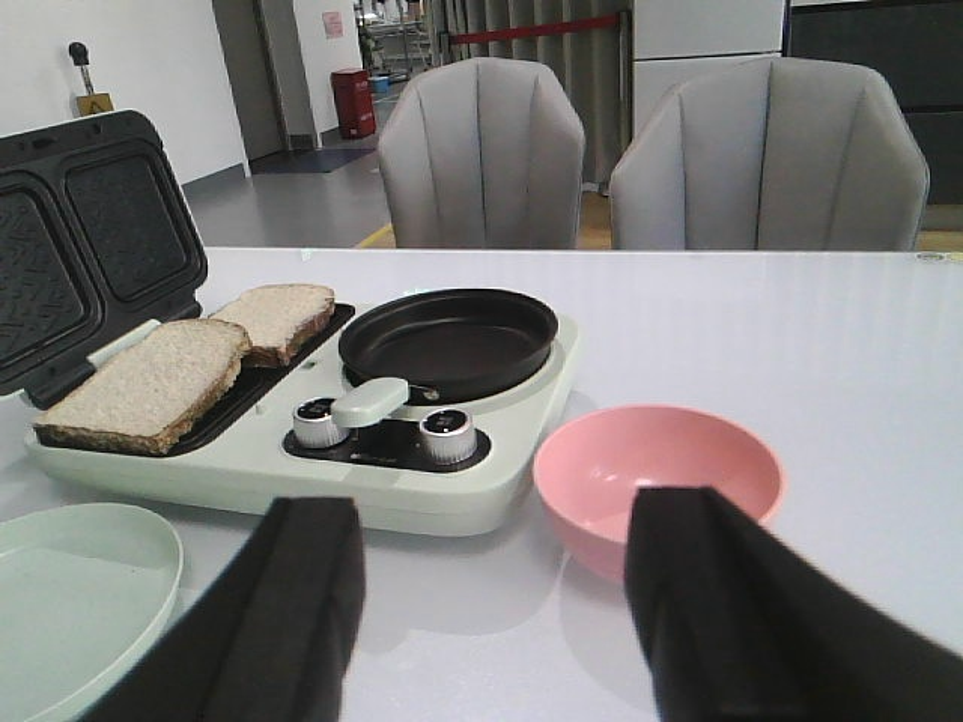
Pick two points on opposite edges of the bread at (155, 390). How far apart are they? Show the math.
Actual size ≈ 13.7 cm
Opposite edges: (85, 447), (238, 325)
Apparent size = sqrt((238 - 85)^2 + (447 - 325)^2) = 196 px
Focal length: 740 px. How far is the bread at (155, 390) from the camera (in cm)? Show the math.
Depth = focal length * actual size / apparent size = 740 * 13.7 / 196 = 51.7 cm
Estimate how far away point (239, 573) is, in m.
0.095
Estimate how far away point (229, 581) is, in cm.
9.3
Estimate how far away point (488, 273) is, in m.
0.898
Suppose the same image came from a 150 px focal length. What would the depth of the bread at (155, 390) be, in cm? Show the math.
Depth = focal length * actual size / apparent size = 150 * 13.7 / 196 = 10.5 cm
